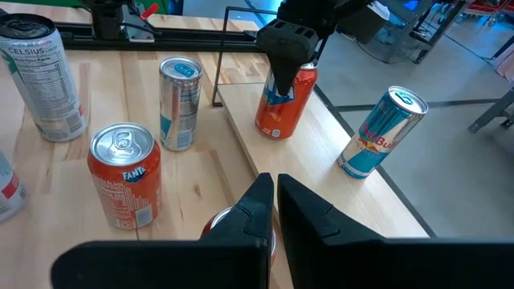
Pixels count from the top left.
**Question:** Give me the longest visible dimension of the silver can @ (181,69).
**Answer:** About 137 millimetres

**Question:** What depth does the camera see the red-orange can @ (281,107) at?
**Answer:** About 369 millimetres

**Question:** Does the silver can @ (181,69) measure wider than 96 millimetres across?
**Answer:** No

